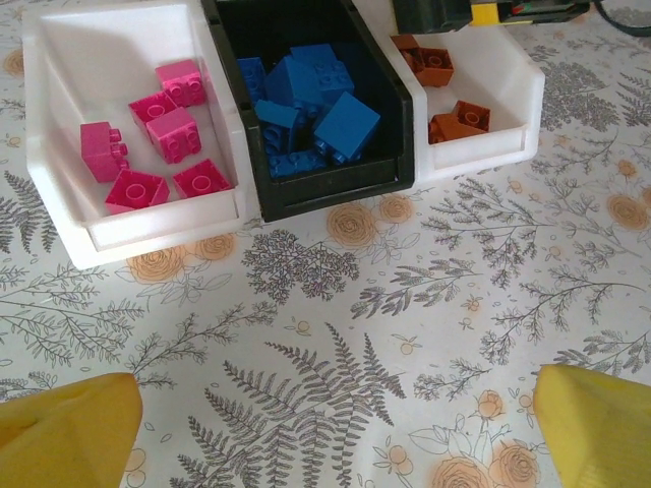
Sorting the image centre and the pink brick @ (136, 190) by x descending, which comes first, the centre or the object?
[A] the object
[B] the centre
B
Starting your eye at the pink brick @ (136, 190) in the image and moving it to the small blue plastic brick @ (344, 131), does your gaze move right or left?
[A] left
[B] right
B
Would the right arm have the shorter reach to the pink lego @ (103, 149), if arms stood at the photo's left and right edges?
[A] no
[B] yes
A
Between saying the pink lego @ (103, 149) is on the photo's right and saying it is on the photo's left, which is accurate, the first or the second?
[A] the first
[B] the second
B
